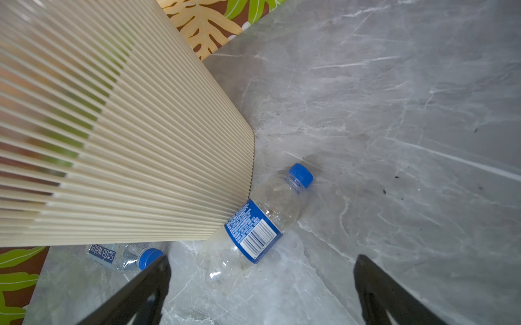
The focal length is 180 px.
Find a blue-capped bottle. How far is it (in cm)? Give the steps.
Position in the image: (237, 245)
Endpoints: (238, 211), (274, 242)
Apparent size = sqrt((274 - 238)**2 + (242 - 211)**2) = 48 px
Actual size ~ 5.0 cm
Depth = focal length * actual size / apparent size = 180 * 5.0 / 48 = 18.8 cm
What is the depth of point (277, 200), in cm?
20.6
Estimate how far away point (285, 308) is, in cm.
20.3
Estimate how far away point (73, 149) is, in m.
0.101
